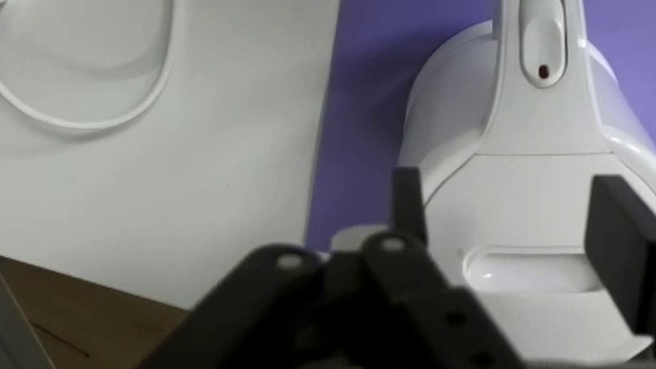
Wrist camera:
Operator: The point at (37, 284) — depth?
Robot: 1506 mm.
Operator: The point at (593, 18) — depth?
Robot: 394 mm.
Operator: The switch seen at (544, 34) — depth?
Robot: 231 mm.
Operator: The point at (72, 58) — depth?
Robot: 473 mm.
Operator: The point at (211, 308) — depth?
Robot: 108 mm.
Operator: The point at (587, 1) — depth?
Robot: 390 mm.
